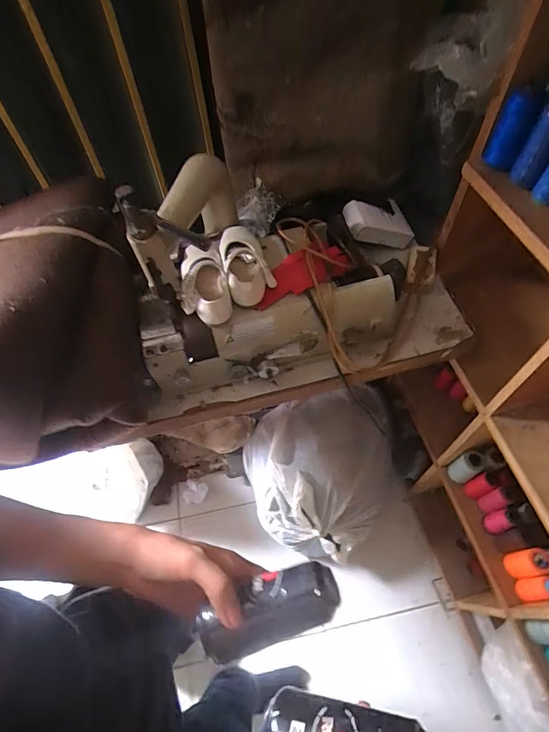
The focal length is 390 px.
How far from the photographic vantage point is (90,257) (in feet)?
2.09

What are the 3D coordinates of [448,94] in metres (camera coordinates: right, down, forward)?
(0.291, -0.454, 0.645)

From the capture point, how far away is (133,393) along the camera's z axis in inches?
24.06

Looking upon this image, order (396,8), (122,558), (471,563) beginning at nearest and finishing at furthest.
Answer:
(122,558) → (396,8) → (471,563)

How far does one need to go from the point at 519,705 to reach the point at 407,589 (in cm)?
35.7

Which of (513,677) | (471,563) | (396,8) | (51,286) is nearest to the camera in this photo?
(51,286)

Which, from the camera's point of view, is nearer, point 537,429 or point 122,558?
point 122,558

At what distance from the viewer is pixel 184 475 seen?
1.31 meters

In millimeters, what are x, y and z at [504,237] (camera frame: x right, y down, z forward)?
(472, -264, 793)

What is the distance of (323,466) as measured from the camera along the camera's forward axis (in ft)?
3.63

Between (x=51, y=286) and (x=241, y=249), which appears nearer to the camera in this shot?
(x=51, y=286)

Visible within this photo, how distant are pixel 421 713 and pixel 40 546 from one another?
1169 mm

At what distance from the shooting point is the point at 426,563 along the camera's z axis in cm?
118.9

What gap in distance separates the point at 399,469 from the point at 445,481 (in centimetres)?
25.4

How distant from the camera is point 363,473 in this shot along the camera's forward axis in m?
1.10

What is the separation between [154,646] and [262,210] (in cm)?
79.3

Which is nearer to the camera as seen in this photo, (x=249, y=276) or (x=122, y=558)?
(x=122, y=558)

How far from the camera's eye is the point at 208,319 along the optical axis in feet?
2.08

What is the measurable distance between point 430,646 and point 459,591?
6.68 inches

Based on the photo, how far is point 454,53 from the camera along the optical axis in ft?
1.88

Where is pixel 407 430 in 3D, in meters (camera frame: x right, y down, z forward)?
(0.451, 0.217, 1.308)

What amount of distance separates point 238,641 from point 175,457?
1.12 m

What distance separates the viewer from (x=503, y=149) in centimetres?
58.0
